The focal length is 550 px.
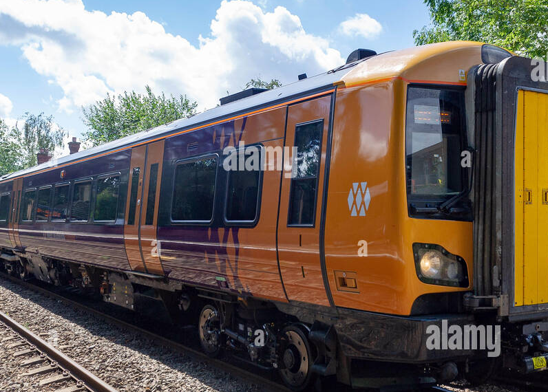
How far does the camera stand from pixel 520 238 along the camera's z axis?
4.90 meters

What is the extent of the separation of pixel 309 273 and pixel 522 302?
1.88m

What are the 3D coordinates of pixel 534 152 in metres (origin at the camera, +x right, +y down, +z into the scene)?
(2.38, -0.40, 5.09)

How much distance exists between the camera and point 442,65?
4.96m

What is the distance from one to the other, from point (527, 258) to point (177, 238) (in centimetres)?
446

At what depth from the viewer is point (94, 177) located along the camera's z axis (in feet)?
35.0

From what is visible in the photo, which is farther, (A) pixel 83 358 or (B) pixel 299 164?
(A) pixel 83 358

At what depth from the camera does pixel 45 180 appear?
1345cm

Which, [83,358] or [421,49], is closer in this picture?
[421,49]

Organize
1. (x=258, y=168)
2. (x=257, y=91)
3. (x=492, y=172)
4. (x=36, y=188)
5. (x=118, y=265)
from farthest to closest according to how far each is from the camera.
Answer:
(x=36, y=188) > (x=118, y=265) > (x=257, y=91) > (x=258, y=168) > (x=492, y=172)

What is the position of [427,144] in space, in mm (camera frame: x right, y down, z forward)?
(1325, -445, 4798)

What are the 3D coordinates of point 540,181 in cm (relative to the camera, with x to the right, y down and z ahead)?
(245, -13, 513)

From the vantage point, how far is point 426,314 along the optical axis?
458 cm

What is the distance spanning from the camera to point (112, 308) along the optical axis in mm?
11885

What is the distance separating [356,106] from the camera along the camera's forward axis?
4948mm

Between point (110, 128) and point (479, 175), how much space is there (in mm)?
40160

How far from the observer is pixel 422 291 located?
4.52m

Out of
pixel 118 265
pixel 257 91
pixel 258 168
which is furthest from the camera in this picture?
pixel 118 265

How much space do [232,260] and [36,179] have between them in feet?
32.2

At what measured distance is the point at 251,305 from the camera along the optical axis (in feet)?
20.8

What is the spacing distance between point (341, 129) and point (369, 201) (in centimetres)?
78

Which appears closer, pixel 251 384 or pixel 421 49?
pixel 421 49

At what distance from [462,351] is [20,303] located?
1076 cm
